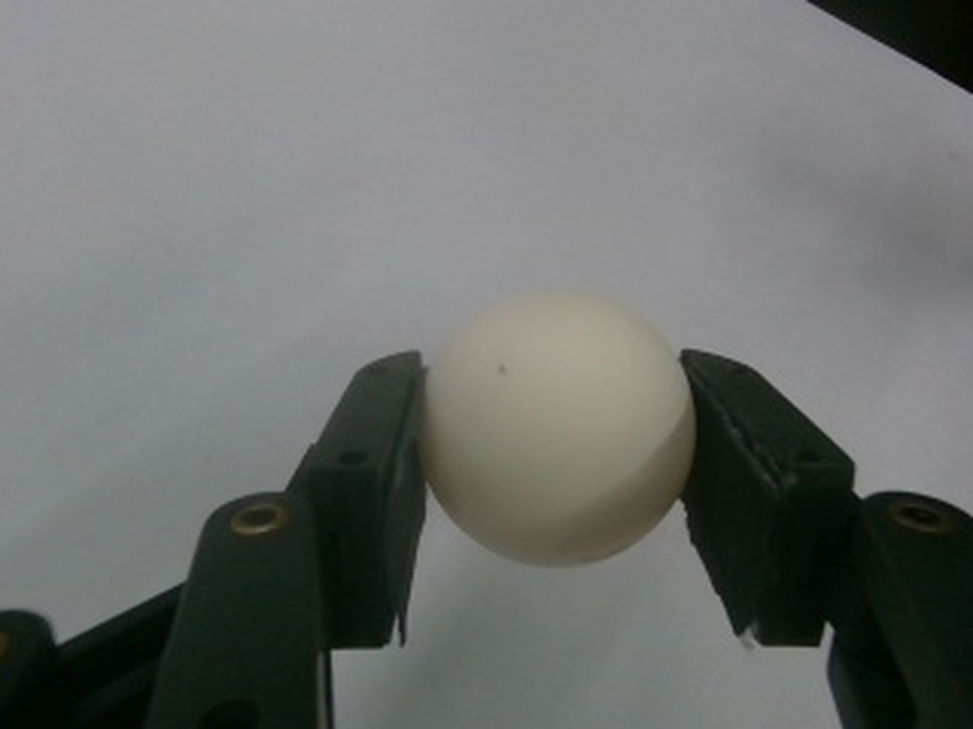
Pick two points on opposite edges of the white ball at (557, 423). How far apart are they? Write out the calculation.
Real size ≈ 3.3 cm
Opposite edges: (557, 293), (557, 563)
Size in pixels = 563 - 293 = 270 px
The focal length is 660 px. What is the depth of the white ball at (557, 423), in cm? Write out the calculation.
Depth = focal length · real size / size in pixels = 660 · 3.3 / 270 = 8.1 cm
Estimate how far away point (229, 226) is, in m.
0.207
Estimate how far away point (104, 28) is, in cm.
24.4
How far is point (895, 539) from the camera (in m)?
0.057
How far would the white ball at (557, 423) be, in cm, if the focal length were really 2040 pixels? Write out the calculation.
Depth = focal length · real size / size in pixels = 2040 · 3.3 / 270 = 24.9 cm
